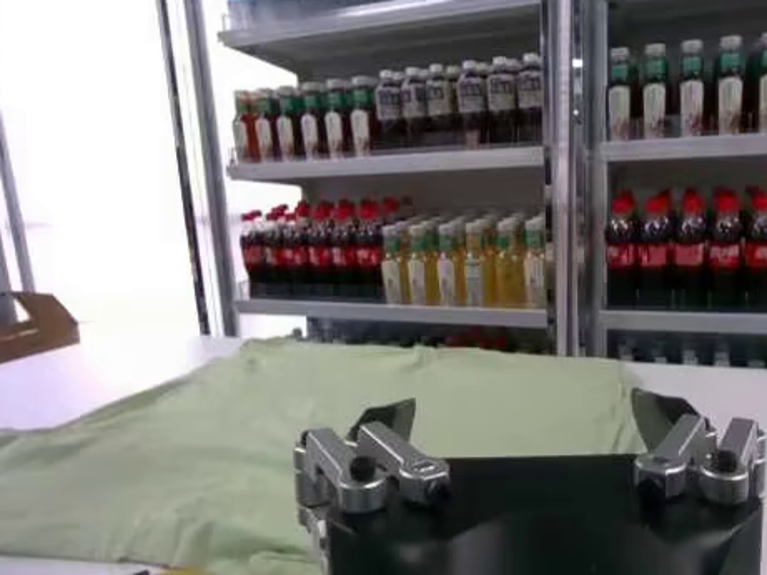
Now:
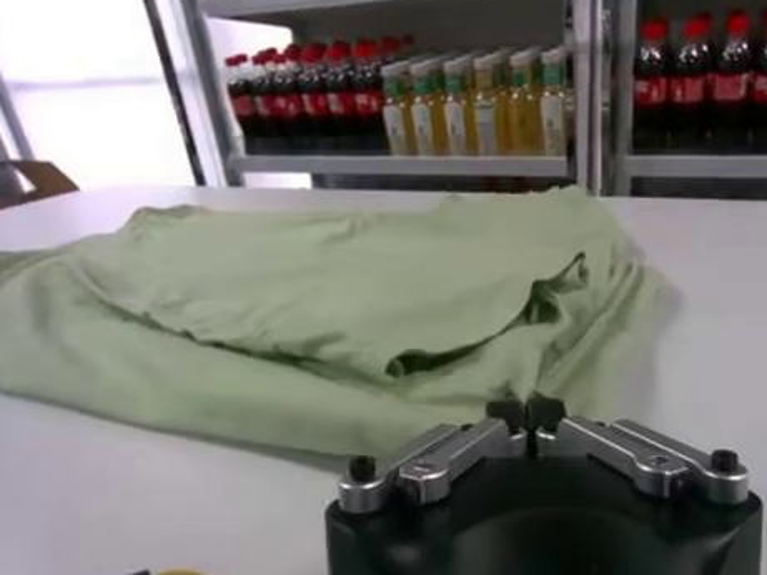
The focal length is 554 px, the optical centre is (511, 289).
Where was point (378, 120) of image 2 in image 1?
[376, 272]
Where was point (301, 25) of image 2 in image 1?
[311, 184]
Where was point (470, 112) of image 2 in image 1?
[460, 267]
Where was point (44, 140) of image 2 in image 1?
[49, 274]
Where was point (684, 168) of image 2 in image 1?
[653, 323]
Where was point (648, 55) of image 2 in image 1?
[617, 225]
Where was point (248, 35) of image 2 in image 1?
[261, 193]
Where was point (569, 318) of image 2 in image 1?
hidden
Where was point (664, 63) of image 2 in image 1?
[632, 232]
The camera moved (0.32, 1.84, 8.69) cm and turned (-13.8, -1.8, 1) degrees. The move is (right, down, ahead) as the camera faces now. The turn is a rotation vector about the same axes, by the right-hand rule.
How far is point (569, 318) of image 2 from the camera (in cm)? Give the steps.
Same point in image 1: hidden, so can't triangulate
Estimated depth: about 34.2 cm
